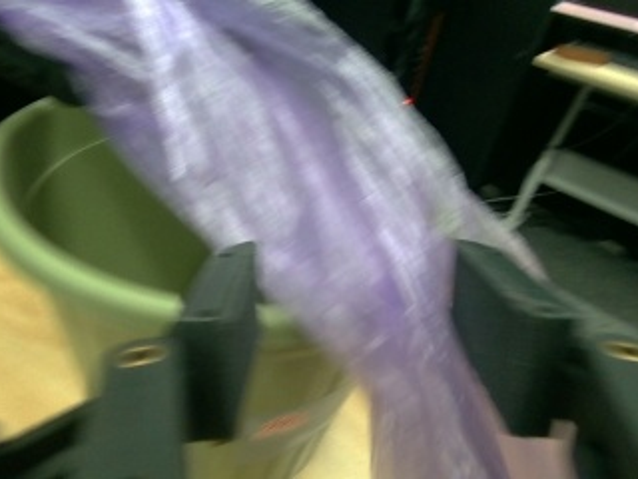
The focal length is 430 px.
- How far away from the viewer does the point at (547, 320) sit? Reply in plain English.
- Depth: 0.066 metres.
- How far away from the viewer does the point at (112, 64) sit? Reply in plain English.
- Depth: 0.172 metres.
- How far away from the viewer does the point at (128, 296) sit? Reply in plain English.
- Depth: 0.130 metres.
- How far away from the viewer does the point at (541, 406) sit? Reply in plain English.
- Depth: 0.070 metres.
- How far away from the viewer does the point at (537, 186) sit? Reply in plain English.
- Depth: 1.827 metres.
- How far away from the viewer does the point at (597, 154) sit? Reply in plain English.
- Depth: 1.789 metres.
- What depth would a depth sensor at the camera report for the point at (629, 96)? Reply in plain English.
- 1.250 metres from the camera.
